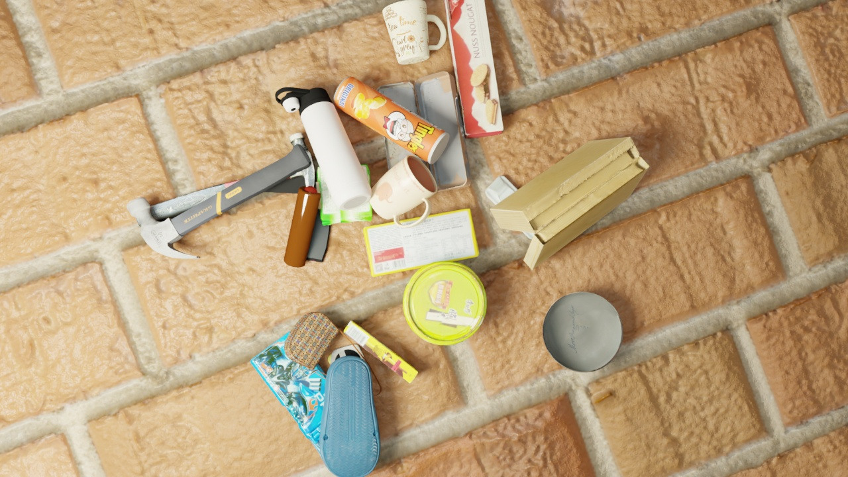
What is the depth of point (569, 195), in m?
1.014
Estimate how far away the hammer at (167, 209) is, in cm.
109.4
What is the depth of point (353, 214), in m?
1.086
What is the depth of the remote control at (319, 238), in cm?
111.6
